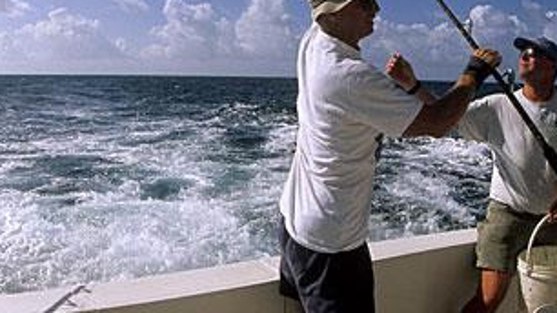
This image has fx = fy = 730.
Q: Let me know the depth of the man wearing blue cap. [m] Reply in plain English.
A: 3.22 m from the camera.
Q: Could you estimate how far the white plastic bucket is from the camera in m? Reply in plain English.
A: Around 3.00 m.
